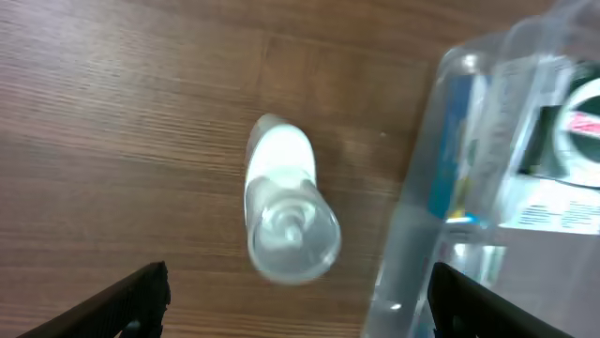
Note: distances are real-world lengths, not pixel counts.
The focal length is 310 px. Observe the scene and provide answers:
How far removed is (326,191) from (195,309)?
0.482 ft

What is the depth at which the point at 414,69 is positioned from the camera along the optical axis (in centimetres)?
23.8

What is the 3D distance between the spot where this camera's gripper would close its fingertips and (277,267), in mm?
9

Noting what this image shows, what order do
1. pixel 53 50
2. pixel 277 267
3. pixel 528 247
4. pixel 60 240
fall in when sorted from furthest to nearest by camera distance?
pixel 528 247, pixel 60 240, pixel 53 50, pixel 277 267

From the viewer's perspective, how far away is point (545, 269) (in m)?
0.311

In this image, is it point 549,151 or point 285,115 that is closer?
point 549,151

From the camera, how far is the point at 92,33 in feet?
0.638

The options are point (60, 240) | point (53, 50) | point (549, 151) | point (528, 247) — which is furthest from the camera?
point (528, 247)

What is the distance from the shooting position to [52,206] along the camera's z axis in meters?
0.214

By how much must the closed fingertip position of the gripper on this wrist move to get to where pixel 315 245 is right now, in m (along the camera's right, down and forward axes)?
(0.006, -0.009, 0.005)

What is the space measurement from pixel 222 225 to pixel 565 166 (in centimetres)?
22.3

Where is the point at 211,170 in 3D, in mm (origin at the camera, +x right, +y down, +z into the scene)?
(-67, 1, 228)

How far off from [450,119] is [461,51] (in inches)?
2.06

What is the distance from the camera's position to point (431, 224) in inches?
10.74

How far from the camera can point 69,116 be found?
0.203 meters

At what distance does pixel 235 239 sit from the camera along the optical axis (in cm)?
24.4

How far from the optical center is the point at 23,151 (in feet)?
0.665

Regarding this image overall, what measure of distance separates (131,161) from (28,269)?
0.112 m

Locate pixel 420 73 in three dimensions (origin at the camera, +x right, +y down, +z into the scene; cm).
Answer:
(9.4, -7.6, 24.0)

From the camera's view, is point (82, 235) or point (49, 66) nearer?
point (49, 66)

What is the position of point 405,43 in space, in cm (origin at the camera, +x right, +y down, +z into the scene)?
(8.0, -9.6, 23.2)

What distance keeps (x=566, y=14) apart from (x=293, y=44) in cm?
15.2

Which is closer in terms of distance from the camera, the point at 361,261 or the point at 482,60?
the point at 482,60

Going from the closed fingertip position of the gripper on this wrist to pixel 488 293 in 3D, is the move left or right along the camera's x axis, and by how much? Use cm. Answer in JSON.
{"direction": "right", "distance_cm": 4.5}

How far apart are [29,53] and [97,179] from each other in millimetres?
88

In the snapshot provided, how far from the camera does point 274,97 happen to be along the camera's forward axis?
0.224 m

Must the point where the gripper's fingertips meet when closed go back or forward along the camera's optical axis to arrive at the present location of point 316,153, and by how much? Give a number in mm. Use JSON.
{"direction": "forward", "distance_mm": 144}
